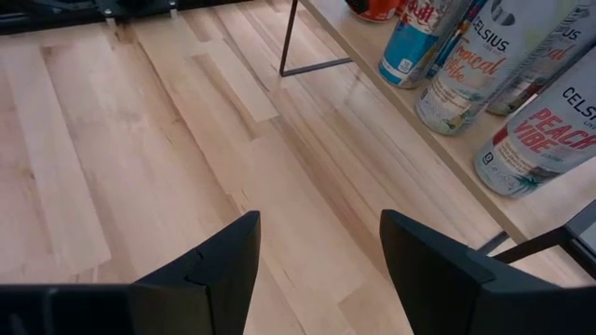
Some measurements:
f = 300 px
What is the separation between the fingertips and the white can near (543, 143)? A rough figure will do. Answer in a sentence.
The white can near (543, 143) is 212 mm away.

